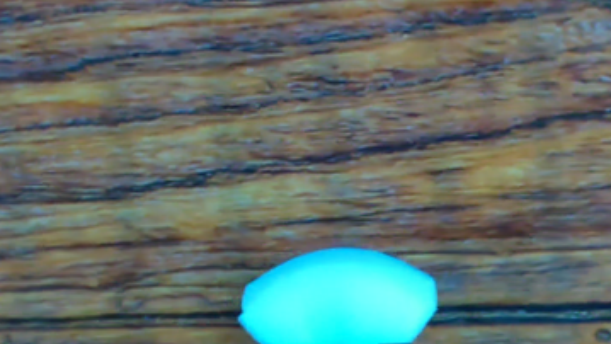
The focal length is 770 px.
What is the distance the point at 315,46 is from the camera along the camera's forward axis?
0.285 meters

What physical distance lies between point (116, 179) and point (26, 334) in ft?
0.220

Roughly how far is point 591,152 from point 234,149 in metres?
0.133

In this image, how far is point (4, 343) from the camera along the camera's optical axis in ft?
0.972

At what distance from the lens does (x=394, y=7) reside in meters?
0.283

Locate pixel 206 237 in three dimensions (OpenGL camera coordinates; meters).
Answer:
(-0.037, -0.025, -0.291)

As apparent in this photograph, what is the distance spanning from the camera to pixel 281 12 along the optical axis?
28.6 centimetres

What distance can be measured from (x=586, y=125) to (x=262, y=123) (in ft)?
0.395

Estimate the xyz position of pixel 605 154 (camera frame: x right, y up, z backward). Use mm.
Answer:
(111, 7, -280)

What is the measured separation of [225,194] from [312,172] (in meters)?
0.034

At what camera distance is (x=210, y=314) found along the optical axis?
29.2 centimetres

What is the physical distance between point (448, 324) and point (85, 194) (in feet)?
0.472

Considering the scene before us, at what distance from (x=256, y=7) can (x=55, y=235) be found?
0.372ft

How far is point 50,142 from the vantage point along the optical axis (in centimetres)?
29.3

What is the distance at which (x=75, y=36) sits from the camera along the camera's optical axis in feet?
0.953

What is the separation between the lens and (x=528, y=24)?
280 millimetres

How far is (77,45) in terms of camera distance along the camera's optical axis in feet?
0.954

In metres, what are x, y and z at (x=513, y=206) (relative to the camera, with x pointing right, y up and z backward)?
(0.077, -0.013, -0.283)
